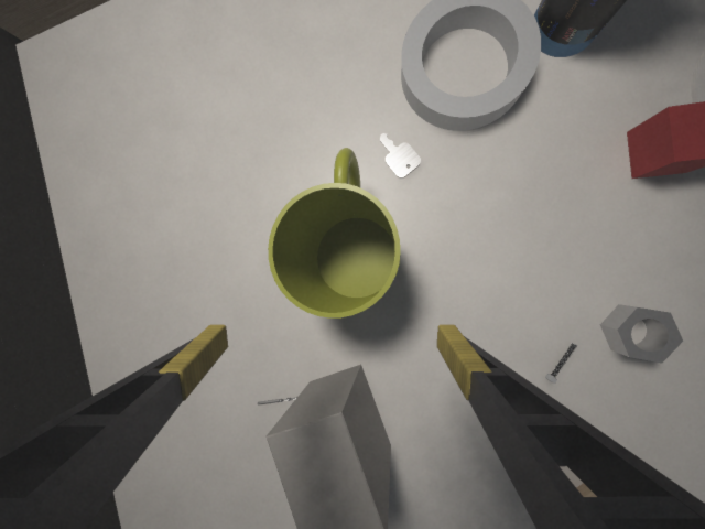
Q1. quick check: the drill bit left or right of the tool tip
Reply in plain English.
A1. Left.

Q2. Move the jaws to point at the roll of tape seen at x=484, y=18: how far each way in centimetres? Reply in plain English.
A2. It needs 12.0 centimeters to the right and 19.7 centimeters up.

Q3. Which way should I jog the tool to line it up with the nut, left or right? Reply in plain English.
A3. Right, no doubt.

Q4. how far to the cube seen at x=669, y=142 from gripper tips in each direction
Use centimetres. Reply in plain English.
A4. 23.2 centimeters to the right, 8.6 centimeters up and 12.6 centimeters forward.

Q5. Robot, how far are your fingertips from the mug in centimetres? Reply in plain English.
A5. 17.7 centimeters away.

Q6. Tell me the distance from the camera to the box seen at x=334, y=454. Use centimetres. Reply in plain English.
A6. The camera is 18.4 centimeters from the box seen at x=334, y=454.

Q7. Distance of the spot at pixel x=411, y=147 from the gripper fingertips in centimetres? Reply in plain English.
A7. The spot at pixel x=411, y=147 is 21.9 centimeters away.

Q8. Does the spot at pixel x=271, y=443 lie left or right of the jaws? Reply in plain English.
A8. The spot at pixel x=271, y=443? left.

